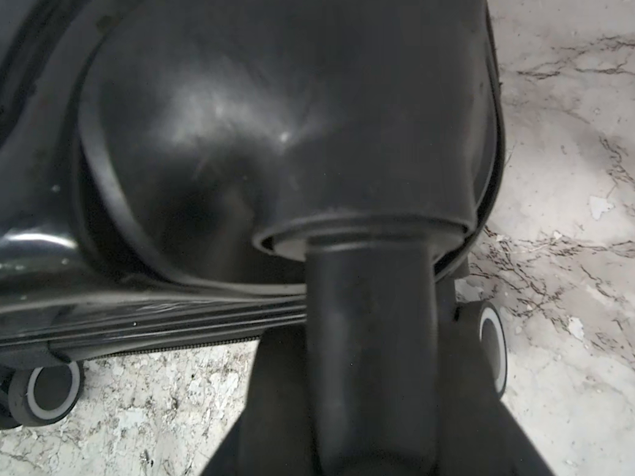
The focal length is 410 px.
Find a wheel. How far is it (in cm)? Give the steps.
Location: (45, 389)
Opposite edges: (8, 401), (82, 389)
Size in pixels = sqrt((82 - 8)**2 + (401 - 389)**2) = 75 px
Real size ~ 5.2 cm
Distance = focal length * real size / size in pixels = 410 * 5.2 / 75 = 28.4 cm
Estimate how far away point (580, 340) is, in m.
0.27
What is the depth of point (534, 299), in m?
0.28
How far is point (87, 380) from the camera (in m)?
0.34
